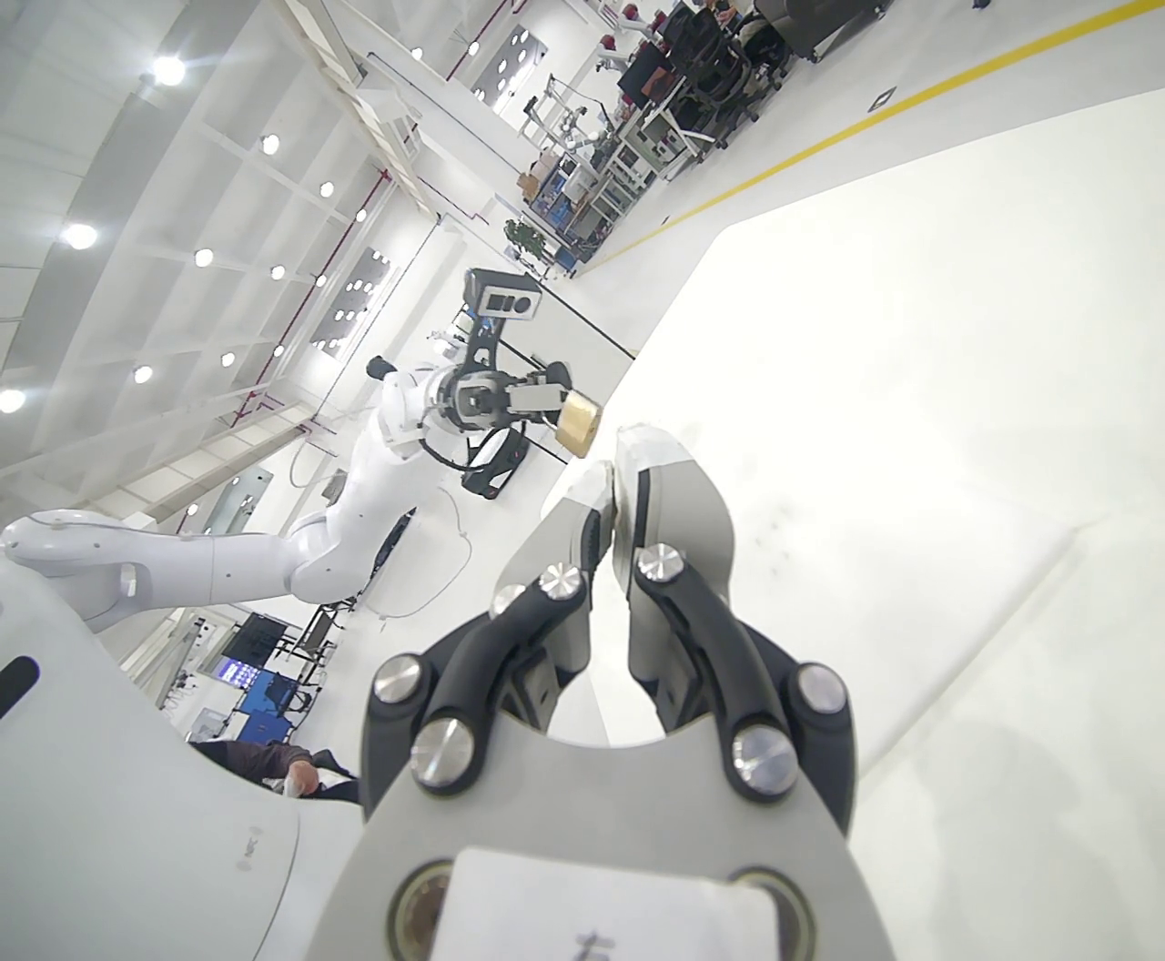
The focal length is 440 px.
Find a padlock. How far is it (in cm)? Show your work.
Location: (578, 422)
Opposite edges: (569, 450), (587, 397)
Apparent span = √((587 - 569)² + (450 - 397)²) = 56 px
Physical span ≈ 4.3 cm
Depth = focal length × physical span / apparent span = 440 × 4.3 / 56 = 33.8 cm
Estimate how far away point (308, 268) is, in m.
5.62
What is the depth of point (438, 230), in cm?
601.8
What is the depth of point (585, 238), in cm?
618.6
